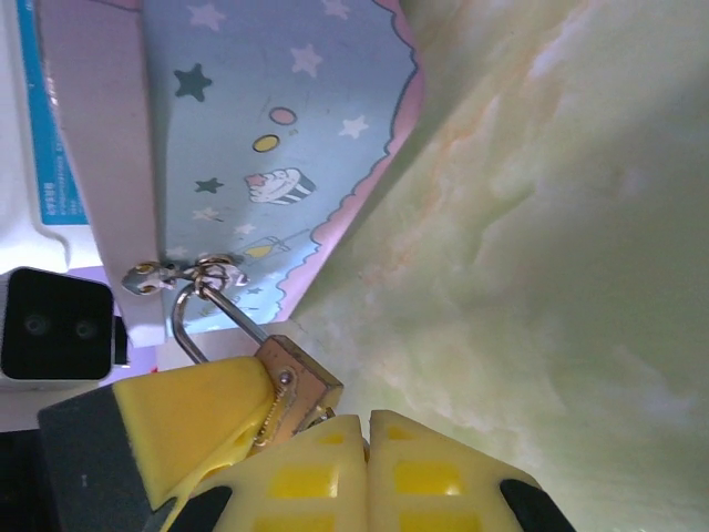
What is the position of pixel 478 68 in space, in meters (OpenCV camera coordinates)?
(0.033, -0.055, 0.118)

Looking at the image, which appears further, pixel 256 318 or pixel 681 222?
pixel 256 318

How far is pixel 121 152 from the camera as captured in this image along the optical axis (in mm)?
91

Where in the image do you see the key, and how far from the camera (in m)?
[277, 408], 0.116 m

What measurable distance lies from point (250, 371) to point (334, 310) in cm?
7.6

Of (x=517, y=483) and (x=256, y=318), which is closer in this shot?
(x=517, y=483)

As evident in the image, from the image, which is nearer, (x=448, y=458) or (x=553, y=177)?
(x=448, y=458)

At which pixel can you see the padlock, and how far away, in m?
(300,382), 0.115 m

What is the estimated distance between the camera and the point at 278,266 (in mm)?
156

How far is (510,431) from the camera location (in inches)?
4.48

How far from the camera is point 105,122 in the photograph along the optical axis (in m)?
0.085

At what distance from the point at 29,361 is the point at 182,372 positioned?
7.6cm

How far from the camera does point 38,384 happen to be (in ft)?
0.500

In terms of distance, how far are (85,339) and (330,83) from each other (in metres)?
0.144

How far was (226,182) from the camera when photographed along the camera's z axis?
0.356ft

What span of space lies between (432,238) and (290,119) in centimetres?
6.0

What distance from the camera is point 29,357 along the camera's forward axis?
0.491ft

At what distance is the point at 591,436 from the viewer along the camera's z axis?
9.5 centimetres

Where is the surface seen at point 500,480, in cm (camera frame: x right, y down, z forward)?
(2.1, 3.2, 6.4)
